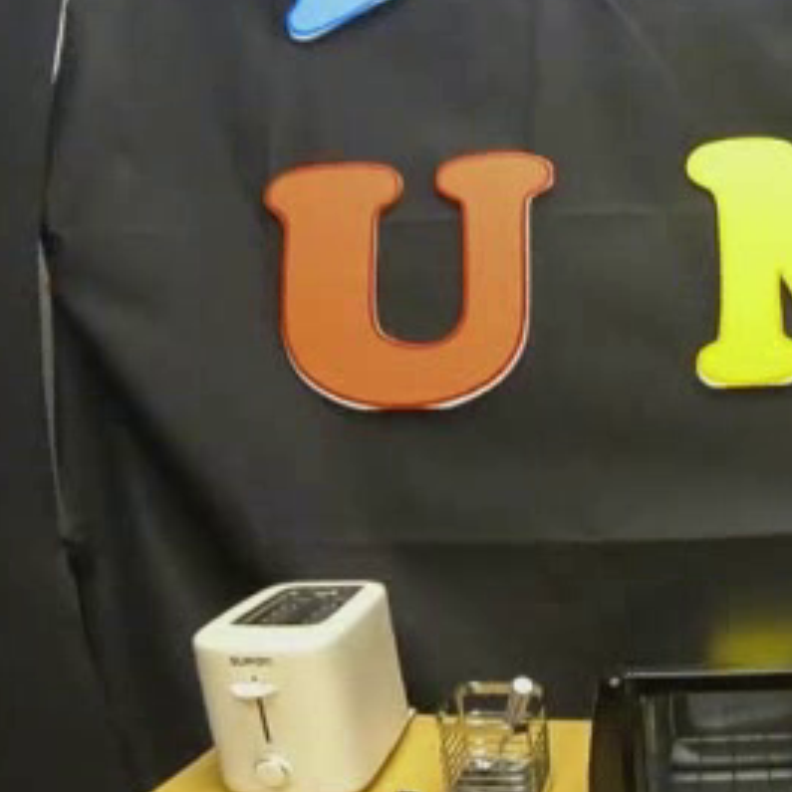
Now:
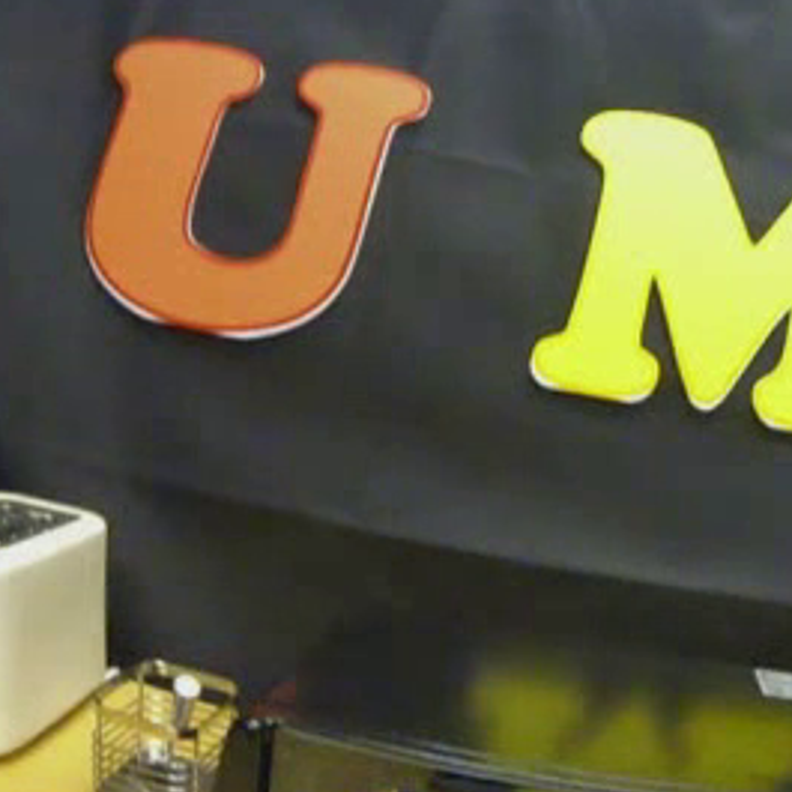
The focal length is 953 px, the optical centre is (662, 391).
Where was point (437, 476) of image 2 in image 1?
[655, 480]
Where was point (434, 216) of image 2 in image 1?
[582, 267]
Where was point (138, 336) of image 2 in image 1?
[358, 426]
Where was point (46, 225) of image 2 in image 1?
[247, 351]
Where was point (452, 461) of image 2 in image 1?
[654, 467]
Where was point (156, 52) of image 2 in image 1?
[299, 181]
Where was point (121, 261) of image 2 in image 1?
[324, 366]
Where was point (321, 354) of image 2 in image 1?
[519, 404]
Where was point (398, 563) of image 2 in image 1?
[641, 559]
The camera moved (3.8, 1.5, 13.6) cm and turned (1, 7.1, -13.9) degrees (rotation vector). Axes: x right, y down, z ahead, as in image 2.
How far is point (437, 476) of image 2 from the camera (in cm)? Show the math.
Same point in image 1: (655, 480)
Lens distortion: too large to triangulate
Estimated depth ≈ 73.6 cm
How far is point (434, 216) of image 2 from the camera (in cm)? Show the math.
Same point in image 1: (582, 267)
Lens distortion: too large to triangulate
Estimated depth ≈ 75.1 cm
